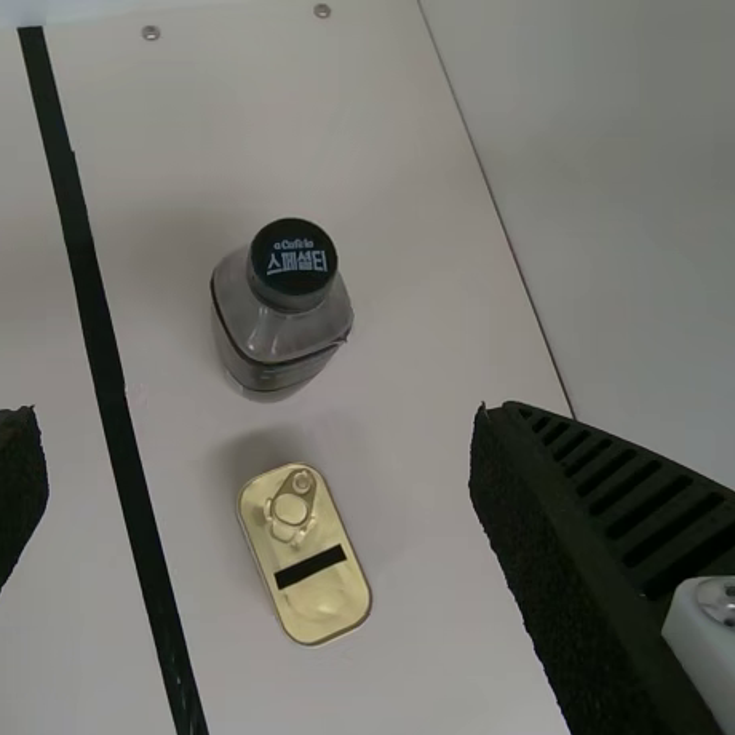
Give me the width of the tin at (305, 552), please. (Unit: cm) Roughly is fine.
6 centimetres
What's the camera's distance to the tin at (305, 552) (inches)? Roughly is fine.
14 inches
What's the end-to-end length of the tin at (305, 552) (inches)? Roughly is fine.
4 inches
